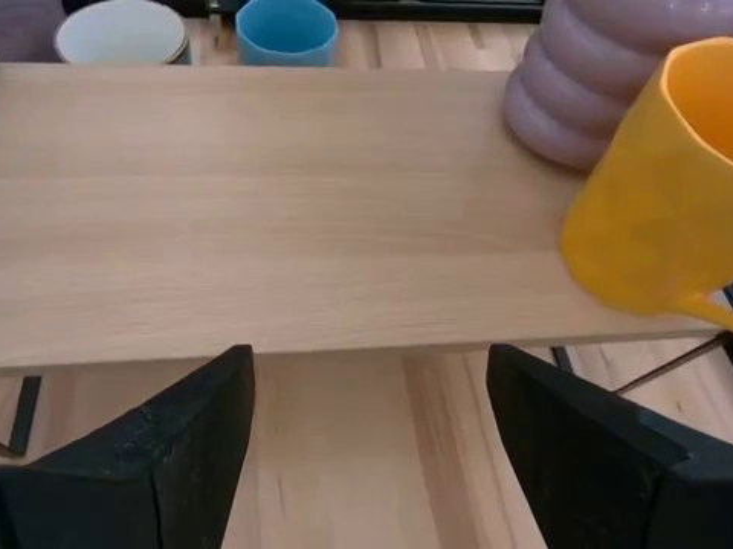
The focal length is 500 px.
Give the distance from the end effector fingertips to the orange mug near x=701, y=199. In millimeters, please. 150 mm
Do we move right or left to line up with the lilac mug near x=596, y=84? right
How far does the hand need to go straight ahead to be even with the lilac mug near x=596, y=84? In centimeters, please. 16.6 cm
